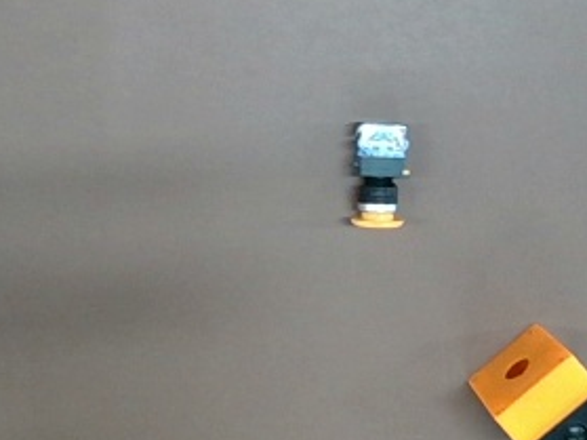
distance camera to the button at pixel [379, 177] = 23 inches.
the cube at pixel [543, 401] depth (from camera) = 23 inches.
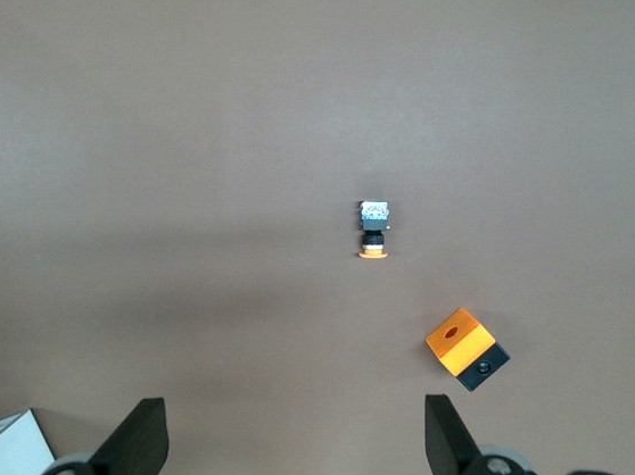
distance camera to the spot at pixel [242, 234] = 24 inches.
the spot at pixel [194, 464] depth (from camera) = 26 inches.
